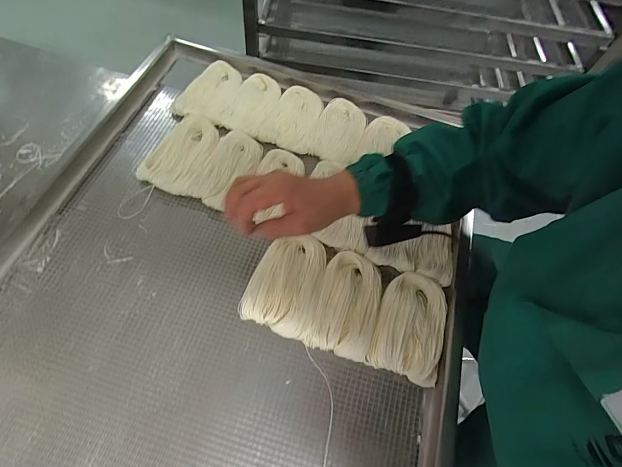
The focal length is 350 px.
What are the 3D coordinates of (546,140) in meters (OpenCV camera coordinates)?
(0.214, -0.084, 0.322)

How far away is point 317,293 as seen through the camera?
0.469 metres

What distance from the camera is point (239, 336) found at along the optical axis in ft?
1.429

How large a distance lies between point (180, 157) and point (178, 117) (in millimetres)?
93

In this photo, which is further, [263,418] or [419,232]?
[419,232]

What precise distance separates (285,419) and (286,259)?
0.194 metres

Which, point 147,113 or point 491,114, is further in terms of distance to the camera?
point 147,113

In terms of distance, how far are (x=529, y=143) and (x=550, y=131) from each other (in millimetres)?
21

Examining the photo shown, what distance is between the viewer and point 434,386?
1.434 ft

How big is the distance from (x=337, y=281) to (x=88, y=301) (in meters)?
0.317

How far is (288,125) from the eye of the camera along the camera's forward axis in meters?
0.610

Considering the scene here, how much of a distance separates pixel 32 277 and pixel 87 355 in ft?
0.432

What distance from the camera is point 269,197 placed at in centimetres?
37.3

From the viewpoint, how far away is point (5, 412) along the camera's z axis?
38.3cm

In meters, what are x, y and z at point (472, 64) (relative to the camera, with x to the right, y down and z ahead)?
(0.512, -0.535, 1.124)

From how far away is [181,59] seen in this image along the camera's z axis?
0.665 meters

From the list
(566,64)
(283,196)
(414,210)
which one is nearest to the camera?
(283,196)

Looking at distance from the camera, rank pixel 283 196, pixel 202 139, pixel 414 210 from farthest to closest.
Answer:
1. pixel 202 139
2. pixel 414 210
3. pixel 283 196

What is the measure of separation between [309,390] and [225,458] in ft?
0.369

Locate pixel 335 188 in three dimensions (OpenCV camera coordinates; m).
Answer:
(0.027, -0.051, 0.398)

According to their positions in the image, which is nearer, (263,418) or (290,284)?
(263,418)

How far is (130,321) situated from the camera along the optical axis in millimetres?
437

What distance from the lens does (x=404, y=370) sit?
433 millimetres
